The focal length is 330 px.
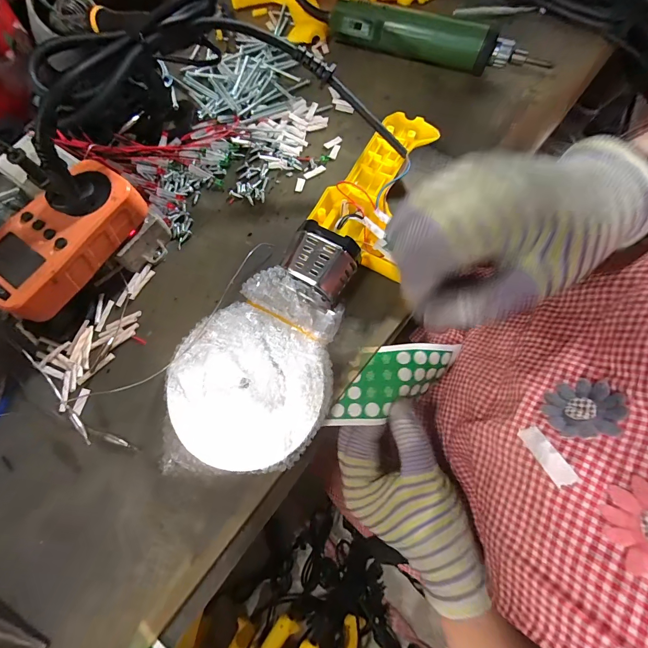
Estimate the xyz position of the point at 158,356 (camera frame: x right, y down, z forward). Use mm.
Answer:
(-141, 26, 273)

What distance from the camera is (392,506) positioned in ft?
0.78

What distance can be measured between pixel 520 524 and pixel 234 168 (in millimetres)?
363

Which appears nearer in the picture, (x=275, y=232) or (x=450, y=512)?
(x=450, y=512)

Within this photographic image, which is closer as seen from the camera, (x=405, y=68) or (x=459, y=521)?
(x=459, y=521)

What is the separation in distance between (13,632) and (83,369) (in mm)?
168

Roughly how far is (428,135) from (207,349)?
0.27m

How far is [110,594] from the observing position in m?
0.22

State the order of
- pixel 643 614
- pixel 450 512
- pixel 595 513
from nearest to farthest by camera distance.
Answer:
pixel 643 614
pixel 595 513
pixel 450 512

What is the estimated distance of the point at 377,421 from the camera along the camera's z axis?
24.9 cm

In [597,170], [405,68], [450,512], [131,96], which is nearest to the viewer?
[597,170]

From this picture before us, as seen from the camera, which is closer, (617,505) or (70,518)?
(617,505)

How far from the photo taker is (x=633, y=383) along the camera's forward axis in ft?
0.56

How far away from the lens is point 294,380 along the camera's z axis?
0.24 m

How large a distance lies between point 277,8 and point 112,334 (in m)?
0.45

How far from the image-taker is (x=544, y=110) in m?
0.36

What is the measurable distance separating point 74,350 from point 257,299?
0.536 feet

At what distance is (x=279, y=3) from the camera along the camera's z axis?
40.8cm

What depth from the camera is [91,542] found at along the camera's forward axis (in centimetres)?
23.0

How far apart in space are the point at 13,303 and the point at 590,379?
14.34 inches

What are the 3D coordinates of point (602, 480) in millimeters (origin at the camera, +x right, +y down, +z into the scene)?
(128, 72, 165)

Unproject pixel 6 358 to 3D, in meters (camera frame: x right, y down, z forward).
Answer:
(-0.265, 0.028, 0.262)

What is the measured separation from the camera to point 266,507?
0.24 meters
